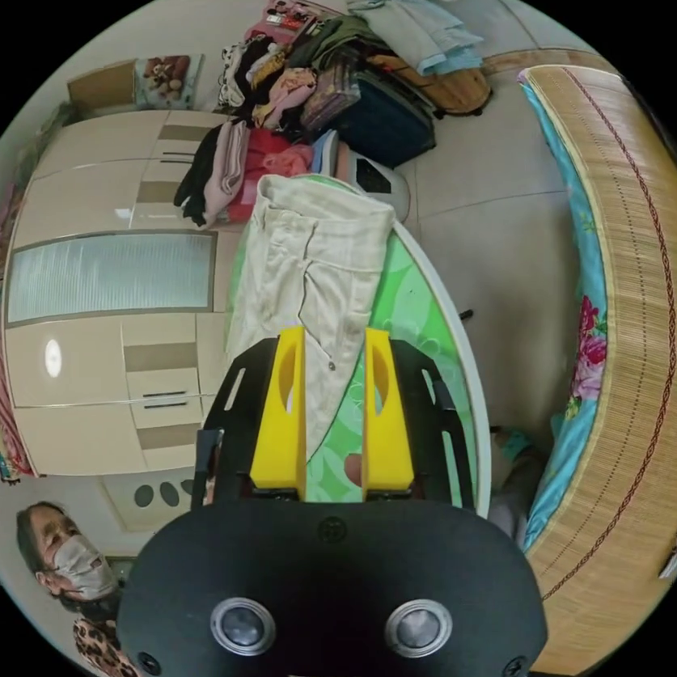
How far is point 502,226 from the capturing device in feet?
2.562

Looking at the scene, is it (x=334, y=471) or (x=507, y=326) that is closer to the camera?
(x=334, y=471)

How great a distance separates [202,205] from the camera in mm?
837

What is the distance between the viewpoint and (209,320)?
116.9 centimetres

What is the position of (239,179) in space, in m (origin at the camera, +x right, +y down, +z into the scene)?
(-0.447, -0.737, 0.839)

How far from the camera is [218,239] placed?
1.146m

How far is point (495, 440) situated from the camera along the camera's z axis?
0.796m

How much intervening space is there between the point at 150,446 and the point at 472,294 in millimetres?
1966

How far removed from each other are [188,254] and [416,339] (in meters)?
1.367

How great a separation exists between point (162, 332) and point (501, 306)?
1.683 m

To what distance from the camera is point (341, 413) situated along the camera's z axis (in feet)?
0.771

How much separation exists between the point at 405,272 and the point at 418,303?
0.091 feet

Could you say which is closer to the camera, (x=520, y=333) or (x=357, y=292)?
(x=357, y=292)

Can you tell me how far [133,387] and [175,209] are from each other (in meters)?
1.029

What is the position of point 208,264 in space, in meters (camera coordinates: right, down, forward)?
(-0.739, -0.434, 1.140)

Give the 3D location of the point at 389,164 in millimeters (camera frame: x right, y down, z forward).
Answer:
(314, -1091, 1169)

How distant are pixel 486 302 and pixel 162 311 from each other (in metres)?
1.629

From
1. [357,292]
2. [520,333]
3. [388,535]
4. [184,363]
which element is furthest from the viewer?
[184,363]

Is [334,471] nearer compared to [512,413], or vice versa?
[334,471]

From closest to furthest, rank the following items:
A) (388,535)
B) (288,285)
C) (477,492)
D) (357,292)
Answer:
(388,535)
(477,492)
(357,292)
(288,285)

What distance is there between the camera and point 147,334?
97.5 centimetres

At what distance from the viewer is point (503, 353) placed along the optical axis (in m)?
0.828

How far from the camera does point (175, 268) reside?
1.040 m
